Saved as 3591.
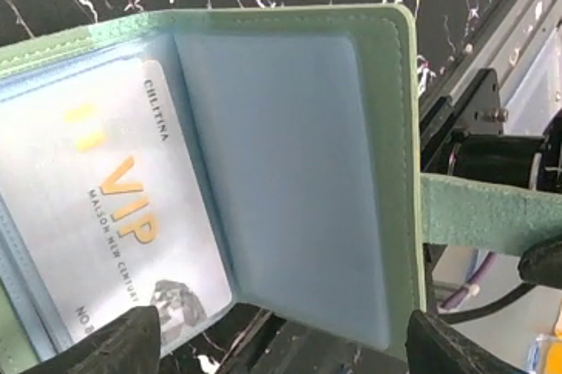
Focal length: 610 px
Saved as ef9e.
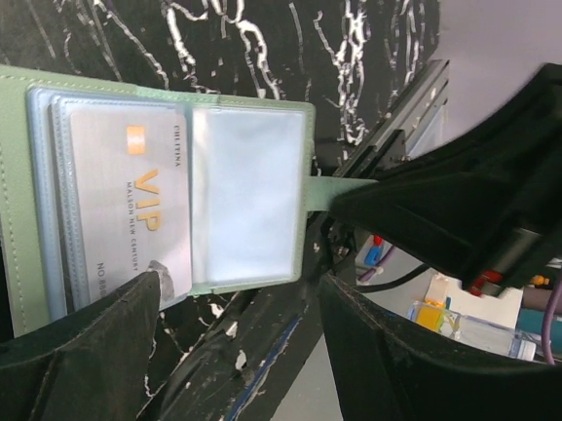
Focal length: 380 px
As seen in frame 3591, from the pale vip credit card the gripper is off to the right.
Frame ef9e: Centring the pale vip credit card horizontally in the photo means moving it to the right.
